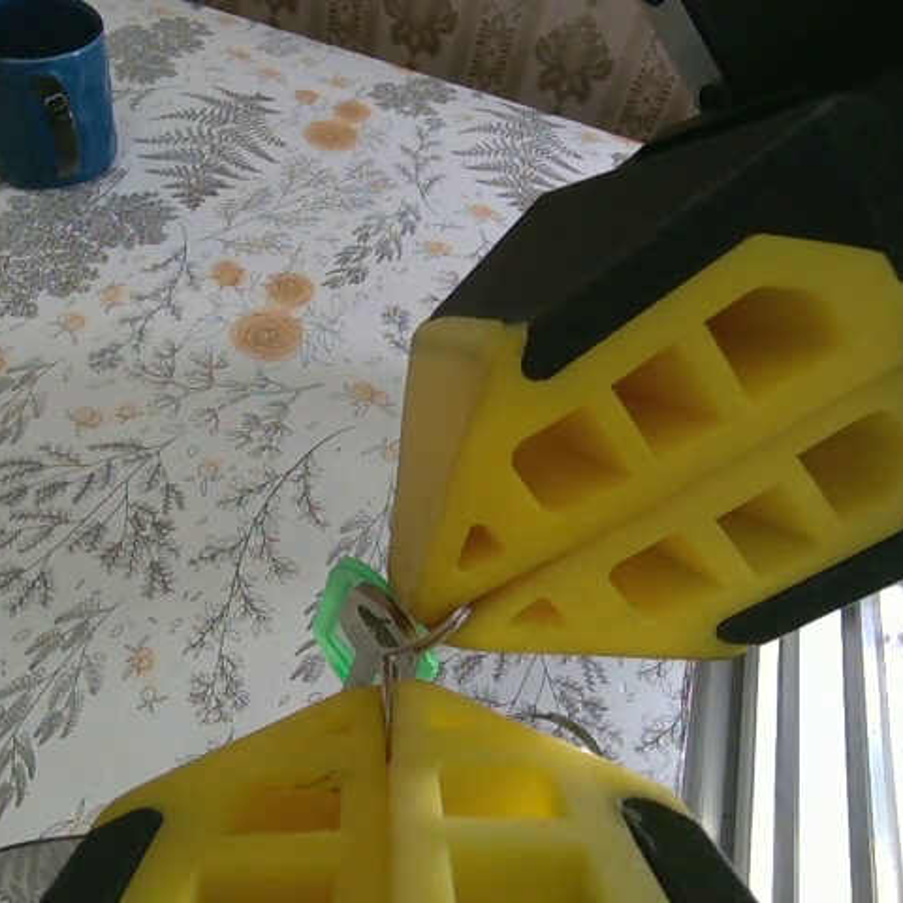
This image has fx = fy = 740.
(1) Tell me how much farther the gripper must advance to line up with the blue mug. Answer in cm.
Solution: approximately 37.9 cm
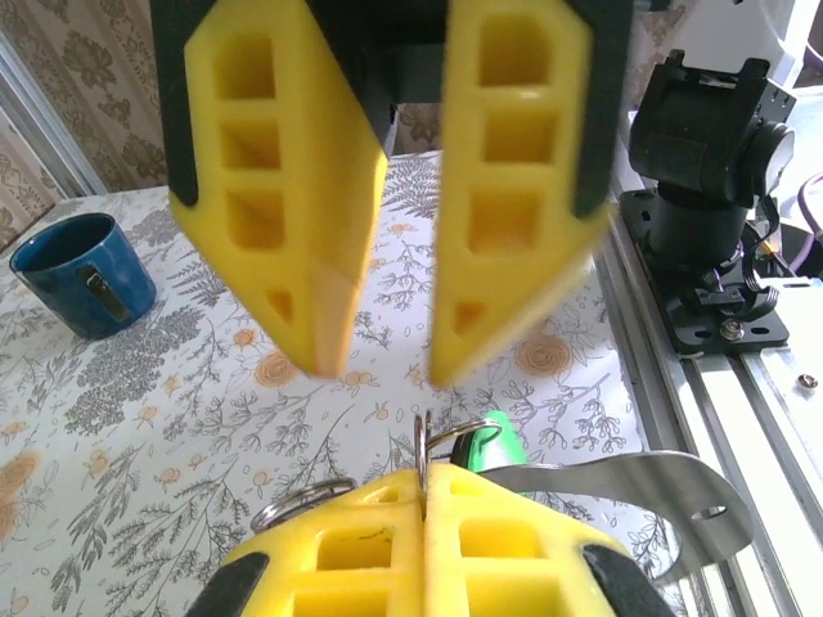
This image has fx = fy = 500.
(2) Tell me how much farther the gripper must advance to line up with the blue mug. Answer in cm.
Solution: approximately 31.3 cm
